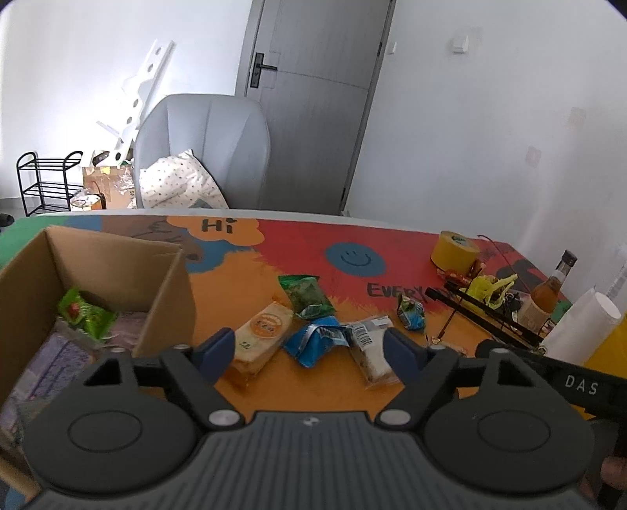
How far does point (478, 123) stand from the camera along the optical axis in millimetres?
835

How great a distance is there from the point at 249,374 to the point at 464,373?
188 millimetres

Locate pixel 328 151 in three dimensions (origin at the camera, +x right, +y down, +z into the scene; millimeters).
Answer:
(131, -758, 1879)

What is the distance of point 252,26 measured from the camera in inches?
50.96

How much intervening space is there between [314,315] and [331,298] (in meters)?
0.06

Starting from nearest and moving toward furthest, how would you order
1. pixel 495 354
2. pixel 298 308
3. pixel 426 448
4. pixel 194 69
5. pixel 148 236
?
1. pixel 426 448
2. pixel 495 354
3. pixel 298 308
4. pixel 148 236
5. pixel 194 69

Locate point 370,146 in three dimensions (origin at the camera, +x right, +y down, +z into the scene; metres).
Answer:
(0.389, -0.747, 1.736)

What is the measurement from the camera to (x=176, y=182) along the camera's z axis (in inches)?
32.38

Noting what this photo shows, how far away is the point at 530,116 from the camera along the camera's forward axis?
59.9cm

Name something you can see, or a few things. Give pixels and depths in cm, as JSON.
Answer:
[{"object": "cardboard box", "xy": [118, 255], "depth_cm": 20.9}]

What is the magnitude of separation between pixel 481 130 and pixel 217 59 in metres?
1.50

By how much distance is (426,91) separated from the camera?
112.3 cm

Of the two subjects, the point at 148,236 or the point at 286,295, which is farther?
the point at 148,236

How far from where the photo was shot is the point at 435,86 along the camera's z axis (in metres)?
1.06

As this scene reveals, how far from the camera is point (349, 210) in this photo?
80.23 inches

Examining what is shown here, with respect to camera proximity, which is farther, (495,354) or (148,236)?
(148,236)

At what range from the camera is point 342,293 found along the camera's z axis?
14.51 inches

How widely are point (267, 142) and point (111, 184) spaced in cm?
114.7
